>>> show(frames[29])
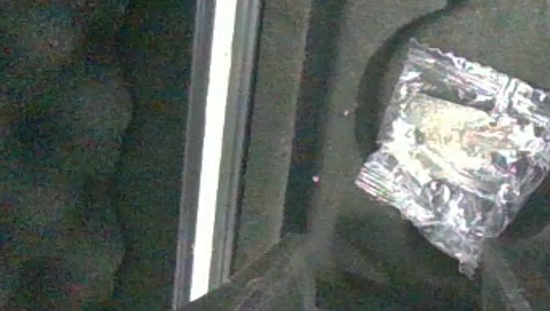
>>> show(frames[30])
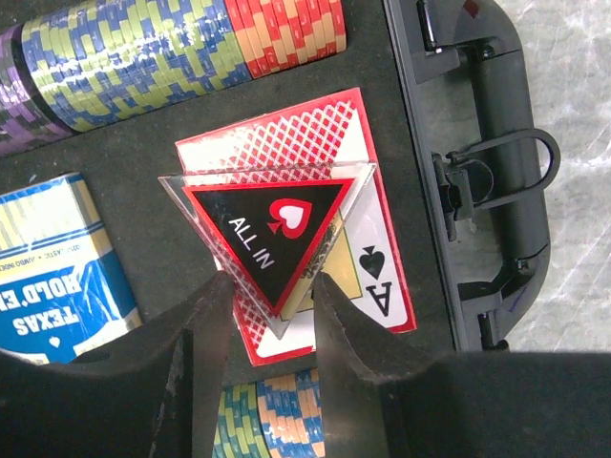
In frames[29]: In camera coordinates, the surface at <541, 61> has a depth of 5.3 in.
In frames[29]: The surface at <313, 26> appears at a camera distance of 5.6 in.
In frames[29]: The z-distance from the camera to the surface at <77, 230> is 6.2 in.
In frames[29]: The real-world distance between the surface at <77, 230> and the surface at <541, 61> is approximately 4.1 in.
